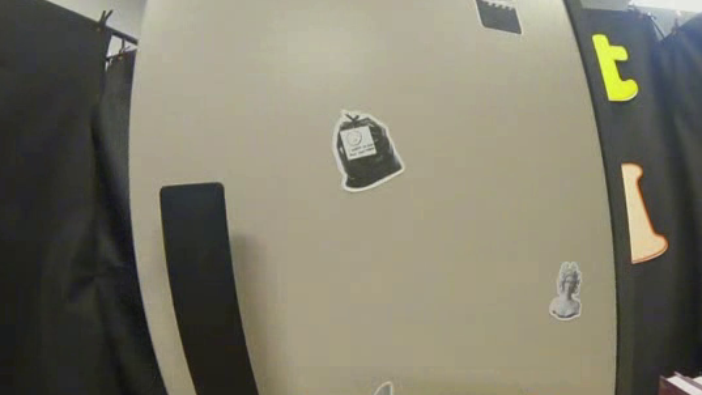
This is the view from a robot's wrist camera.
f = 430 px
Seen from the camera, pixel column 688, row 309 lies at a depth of 27.4 inches.
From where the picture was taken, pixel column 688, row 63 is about 31.6 inches away.
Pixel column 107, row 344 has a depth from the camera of 30.4 inches.
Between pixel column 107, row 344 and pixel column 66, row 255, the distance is 9.1 inches.
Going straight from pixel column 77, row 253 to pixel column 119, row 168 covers 9.5 inches.
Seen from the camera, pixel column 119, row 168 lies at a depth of 35.4 inches.
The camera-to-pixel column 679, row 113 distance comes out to 30.8 inches.
